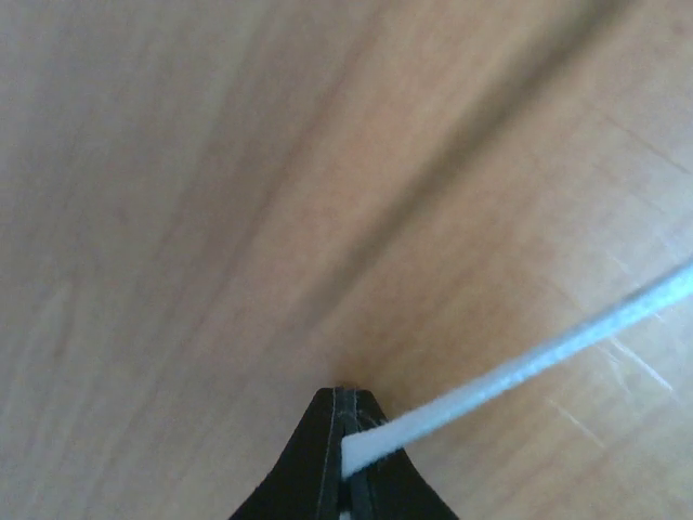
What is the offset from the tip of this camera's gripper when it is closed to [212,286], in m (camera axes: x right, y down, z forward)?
(-0.031, -0.029, 0.004)

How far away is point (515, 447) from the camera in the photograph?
8.9 cm

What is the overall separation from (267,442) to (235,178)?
2.56 inches

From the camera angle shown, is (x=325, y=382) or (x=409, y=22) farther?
(x=325, y=382)

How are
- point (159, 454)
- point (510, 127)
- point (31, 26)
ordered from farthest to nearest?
point (159, 454) > point (31, 26) > point (510, 127)

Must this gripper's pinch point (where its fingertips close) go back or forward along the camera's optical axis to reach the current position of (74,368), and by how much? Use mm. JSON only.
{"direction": "forward", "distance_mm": 22}

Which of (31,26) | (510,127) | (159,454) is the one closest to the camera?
(510,127)

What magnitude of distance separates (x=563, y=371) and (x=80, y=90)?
120mm

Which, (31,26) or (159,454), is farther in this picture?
(159,454)

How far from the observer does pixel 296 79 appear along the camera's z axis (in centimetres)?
8.2

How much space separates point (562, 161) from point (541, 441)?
0.185ft

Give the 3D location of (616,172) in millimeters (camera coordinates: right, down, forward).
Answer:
(47, -15, 72)

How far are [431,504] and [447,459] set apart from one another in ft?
0.15

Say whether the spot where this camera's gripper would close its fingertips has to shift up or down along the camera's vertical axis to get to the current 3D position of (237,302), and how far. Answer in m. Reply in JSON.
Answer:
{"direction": "up", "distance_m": 0.025}

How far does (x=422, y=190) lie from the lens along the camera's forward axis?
0.265 ft

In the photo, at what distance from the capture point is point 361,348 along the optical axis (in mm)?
93

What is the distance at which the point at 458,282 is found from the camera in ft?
0.27

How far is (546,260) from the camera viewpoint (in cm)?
7.8

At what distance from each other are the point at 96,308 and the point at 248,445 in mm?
53

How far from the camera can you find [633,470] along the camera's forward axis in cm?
8.3

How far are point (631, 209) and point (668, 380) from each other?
33 millimetres

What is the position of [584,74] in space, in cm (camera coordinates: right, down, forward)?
(4.0, -3.1, 6.9)

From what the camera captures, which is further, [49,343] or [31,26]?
[49,343]

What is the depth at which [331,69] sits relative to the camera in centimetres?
8.0

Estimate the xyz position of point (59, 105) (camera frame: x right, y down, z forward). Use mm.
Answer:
(-66, -37, 98)

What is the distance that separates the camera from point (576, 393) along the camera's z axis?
8.3 cm

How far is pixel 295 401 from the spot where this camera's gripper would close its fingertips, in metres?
0.01
